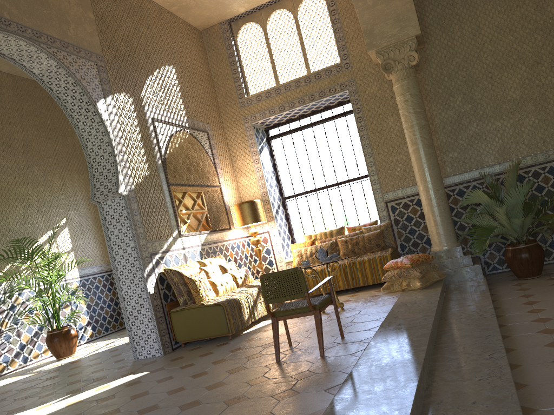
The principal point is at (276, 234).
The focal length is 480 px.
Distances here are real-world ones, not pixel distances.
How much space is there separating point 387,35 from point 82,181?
33.2 feet

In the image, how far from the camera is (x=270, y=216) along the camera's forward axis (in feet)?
43.9

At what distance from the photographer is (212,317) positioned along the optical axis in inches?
352

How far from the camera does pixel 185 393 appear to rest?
19.8ft

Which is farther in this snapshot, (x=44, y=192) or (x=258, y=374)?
(x=44, y=192)

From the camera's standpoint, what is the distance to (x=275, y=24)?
1320 cm

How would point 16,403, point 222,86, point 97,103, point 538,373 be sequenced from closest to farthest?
point 538,373
point 16,403
point 97,103
point 222,86

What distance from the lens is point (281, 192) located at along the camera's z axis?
14.2 metres

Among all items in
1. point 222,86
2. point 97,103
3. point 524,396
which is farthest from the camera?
point 222,86

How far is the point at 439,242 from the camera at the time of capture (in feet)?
35.9

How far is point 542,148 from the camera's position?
427 inches

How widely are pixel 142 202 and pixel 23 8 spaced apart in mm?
3752

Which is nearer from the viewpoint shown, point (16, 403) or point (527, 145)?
point (16, 403)

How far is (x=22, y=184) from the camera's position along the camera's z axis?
13115mm

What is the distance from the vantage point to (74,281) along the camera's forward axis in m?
14.0

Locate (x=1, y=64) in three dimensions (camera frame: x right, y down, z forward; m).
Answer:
(-7.44, -4.59, 12.93)

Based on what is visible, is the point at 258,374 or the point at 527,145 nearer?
the point at 258,374

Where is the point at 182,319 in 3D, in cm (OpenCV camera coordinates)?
(-181, 164, 919)

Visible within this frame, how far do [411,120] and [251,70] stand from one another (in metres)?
5.04

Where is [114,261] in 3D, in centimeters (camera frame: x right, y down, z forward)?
(-312, 53, 921)

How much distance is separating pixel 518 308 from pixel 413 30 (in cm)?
645

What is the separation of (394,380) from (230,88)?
10.7 metres

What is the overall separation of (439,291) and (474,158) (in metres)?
4.15
